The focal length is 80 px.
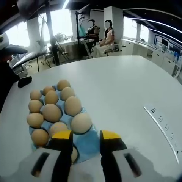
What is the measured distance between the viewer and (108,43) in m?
1.674

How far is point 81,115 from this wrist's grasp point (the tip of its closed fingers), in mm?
32

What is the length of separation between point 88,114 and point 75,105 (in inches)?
2.25

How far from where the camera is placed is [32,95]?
193 mm

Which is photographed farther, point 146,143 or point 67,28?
point 67,28

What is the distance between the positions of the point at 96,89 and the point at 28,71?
2.987m

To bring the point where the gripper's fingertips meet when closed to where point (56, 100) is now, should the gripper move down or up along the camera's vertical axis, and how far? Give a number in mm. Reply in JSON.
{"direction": "up", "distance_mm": 36}

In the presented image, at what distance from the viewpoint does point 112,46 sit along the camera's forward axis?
1685mm

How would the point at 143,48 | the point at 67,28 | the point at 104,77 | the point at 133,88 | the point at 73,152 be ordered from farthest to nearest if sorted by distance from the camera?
the point at 67,28 > the point at 143,48 > the point at 104,77 > the point at 133,88 > the point at 73,152

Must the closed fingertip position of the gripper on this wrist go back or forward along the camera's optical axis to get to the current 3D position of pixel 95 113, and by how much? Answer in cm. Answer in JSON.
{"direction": "forward", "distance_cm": 8.1}

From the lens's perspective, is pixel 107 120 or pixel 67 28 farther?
pixel 67 28

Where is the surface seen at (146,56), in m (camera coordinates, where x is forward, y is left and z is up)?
(2.623, -2.422, 1.531)

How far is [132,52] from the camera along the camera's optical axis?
2.291 metres

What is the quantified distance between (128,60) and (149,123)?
48.2 centimetres

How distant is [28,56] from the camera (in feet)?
1.213

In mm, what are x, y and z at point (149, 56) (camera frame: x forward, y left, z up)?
(2985, -3019, 1781)

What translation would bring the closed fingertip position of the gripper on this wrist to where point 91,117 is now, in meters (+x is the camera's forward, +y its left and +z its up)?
(0.071, 0.000, -0.008)

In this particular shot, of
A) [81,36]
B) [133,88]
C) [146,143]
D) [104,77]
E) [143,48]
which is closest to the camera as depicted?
[146,143]

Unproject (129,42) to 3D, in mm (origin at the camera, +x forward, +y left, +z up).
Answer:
(2244, -1392, 1747)

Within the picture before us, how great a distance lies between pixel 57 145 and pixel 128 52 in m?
3.184

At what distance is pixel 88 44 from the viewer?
1.773m

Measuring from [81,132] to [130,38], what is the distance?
581.5cm

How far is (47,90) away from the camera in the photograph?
20.9 centimetres

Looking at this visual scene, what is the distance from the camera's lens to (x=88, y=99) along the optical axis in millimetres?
246

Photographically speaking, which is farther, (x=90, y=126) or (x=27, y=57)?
(x=27, y=57)

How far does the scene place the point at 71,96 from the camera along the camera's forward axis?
0.176m

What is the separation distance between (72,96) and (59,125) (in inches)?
2.80
